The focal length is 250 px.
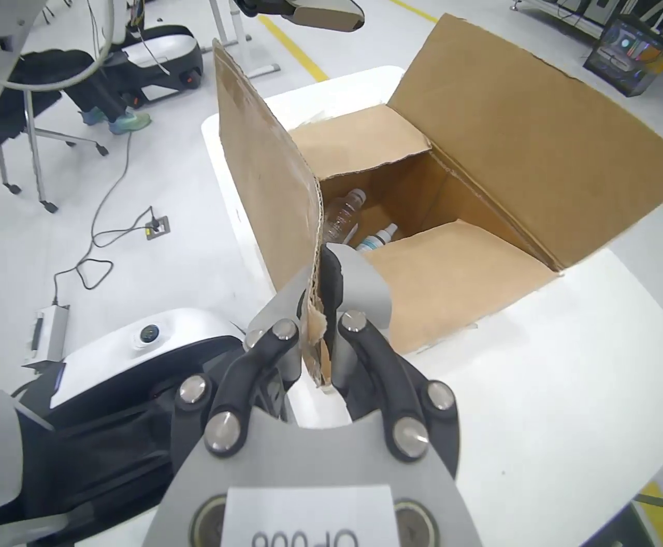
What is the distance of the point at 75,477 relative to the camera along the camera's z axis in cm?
46.6

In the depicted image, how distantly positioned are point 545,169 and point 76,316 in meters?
1.522

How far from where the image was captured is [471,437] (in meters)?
0.296

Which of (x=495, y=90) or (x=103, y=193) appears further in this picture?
(x=103, y=193)

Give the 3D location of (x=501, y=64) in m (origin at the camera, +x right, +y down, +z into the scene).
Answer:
(0.175, -0.196, 0.224)

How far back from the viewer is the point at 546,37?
78.58 inches

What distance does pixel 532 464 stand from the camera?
27.5 cm

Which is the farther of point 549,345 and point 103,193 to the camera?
point 103,193

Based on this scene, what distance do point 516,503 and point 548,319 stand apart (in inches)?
9.66

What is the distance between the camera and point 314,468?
2.03 inches

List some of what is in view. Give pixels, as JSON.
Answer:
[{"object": "clear bottle", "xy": [344, 217]}, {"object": "wheeled chair", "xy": [31, 129]}, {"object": "white bottle", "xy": [377, 238]}]

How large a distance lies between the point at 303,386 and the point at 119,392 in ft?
1.881

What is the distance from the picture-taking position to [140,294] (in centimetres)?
103.7

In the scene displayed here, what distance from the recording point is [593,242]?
0.647 feet

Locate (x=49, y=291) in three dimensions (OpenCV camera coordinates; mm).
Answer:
(-1254, 129, 1056)

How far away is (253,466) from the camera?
0.169 ft

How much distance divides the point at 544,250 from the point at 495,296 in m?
0.074

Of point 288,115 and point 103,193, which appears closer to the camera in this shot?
point 288,115
